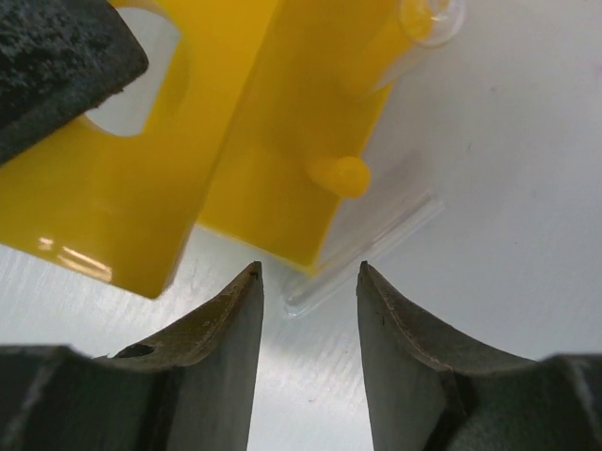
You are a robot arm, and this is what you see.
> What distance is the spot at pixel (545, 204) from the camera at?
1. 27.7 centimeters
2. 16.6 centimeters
2
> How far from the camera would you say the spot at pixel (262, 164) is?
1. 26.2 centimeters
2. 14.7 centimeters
2
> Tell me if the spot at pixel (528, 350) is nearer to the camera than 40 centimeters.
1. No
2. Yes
2
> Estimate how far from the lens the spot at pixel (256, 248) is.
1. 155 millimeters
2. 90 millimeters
1
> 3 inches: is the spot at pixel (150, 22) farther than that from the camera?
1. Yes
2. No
1
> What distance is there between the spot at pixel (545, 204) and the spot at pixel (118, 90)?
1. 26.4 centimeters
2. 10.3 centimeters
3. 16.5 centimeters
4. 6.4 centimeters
3
